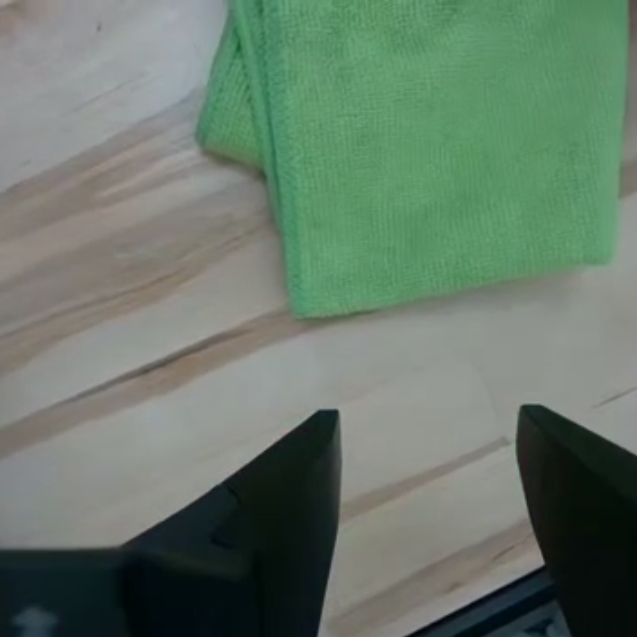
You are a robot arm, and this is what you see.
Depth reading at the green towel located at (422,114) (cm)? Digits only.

19.7

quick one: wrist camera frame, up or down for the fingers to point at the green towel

up

